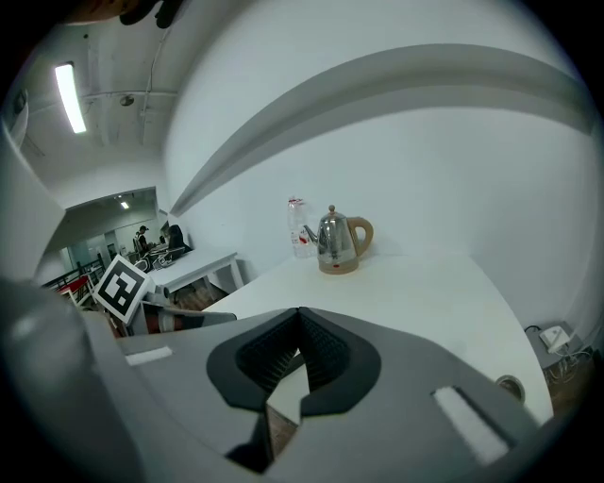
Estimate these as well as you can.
Prompt: Guess how far the spot at column 410, row 297 is from the lens. Use a full sentence.
Response: The spot at column 410, row 297 has a depth from the camera of 295 millimeters.

Prompt: Depth estimate for the spot at column 410, row 157, please. Use a full sentence.
Response: The spot at column 410, row 157 lies at roughly 383 millimeters from the camera.

Prompt: Find the distance between the spot at column 300, row 280 and the camera. Use a full sentence.
Response: The camera sees the spot at column 300, row 280 at a depth of 498 millimeters.

Prompt: Is the separation between the spot at column 232, row 263 and the camera under 500 millimeters? Return a boolean.
Response: False

Prompt: Depth of the spot at column 434, row 258 from the viewer? Use a full sentence.
Response: In this image, the depth of the spot at column 434, row 258 is roughly 406 millimeters.

